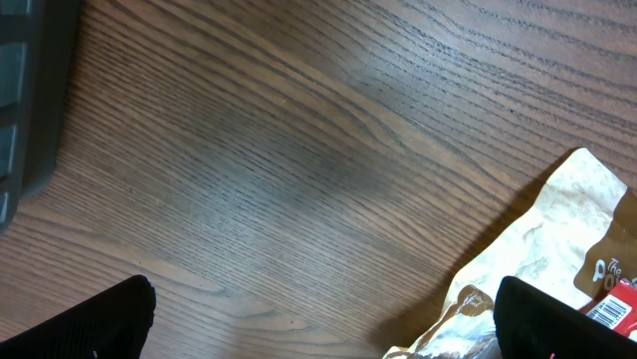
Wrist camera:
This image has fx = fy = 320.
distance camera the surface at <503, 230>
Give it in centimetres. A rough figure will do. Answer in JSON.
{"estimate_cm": 20}
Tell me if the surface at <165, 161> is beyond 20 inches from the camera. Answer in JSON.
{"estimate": false}
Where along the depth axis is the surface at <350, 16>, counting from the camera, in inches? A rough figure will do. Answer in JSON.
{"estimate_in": 6}
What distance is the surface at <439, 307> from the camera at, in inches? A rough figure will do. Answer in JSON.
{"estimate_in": 9}
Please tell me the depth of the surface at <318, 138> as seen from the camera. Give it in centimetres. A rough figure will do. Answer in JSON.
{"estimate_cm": 19}
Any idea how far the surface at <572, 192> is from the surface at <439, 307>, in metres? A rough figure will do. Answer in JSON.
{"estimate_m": 0.11}
